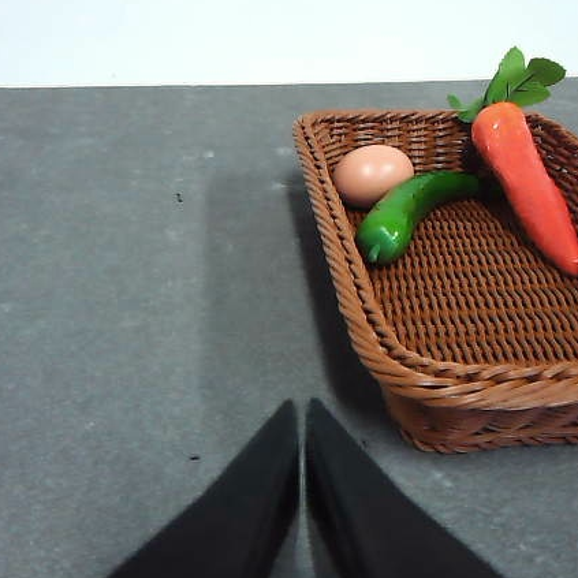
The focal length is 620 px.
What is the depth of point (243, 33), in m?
0.694
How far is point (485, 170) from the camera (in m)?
0.465
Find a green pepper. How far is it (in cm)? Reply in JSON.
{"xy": [409, 209], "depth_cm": 38.3}
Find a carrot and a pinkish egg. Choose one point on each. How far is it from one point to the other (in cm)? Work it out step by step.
Carrot: at (528, 181), depth ≈ 40.3 cm
Pinkish egg: at (372, 172), depth ≈ 41.9 cm
Gap in the image plane ≈ 9.9 cm
Depth gap = 41.9 - 40.3 = 1.6 cm
Distance = √(gap in the image plane² + depth gap²) = √(9.9² + 1.6²) = 10.0 cm
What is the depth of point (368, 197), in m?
0.422
